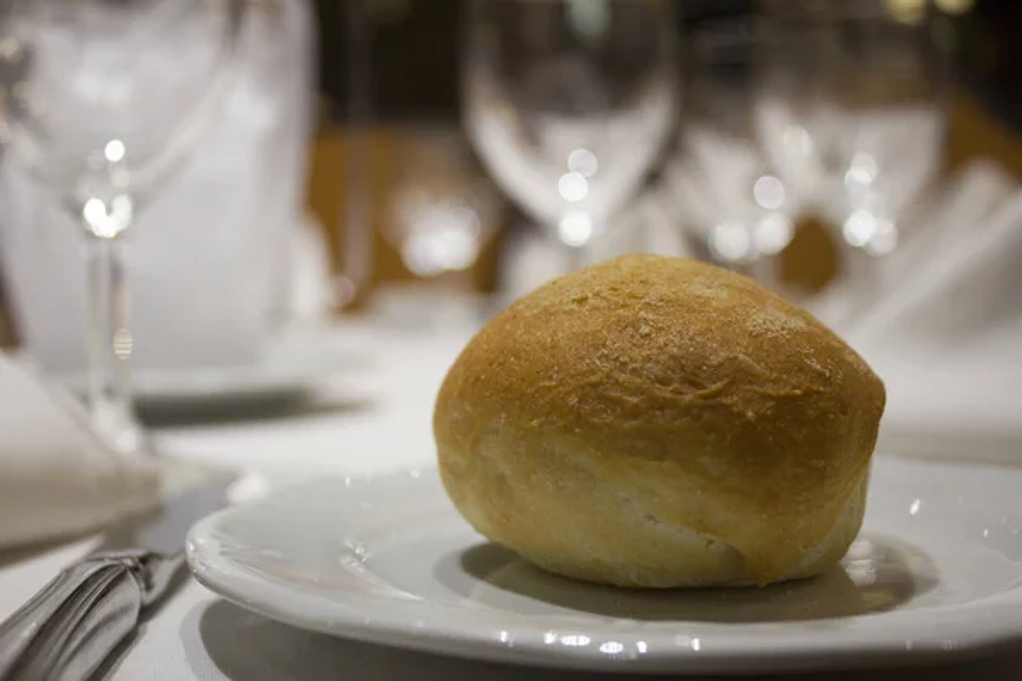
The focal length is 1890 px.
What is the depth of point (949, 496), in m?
0.490
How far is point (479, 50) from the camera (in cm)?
82.7
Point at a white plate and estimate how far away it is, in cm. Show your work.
Location: (235, 382)
Opposite edges: (58, 382), (351, 361)
Size in pixels = √((351 - 58)² + (382 - 361)²) = 294 px
True size ≈ 10.9 cm
Depth = focal length · true size / size in pixels = 1890 · 10.9 / 294 = 70.1 cm
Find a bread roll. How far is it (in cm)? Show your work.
Location: (660, 429)
Opposite edges: (435, 412), (871, 446)
Size in pixels = √((871 - 435)² + (446 - 412)²) = 437 px
True size ≈ 10.2 cm
Depth = focal length · true size / size in pixels = 1890 · 10.2 / 437 = 44.1 cm
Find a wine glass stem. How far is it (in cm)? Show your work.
Location: (109, 346)
Opposite edges: (103, 237), (116, 450)
Size in pixels = √((116 - 103)² + (450 - 237)²) = 213 px
True size ≈ 6.9 cm
Depth = focal length · true size / size in pixels = 1890 · 6.9 / 213 = 61.2 cm
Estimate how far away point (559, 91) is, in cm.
81.5
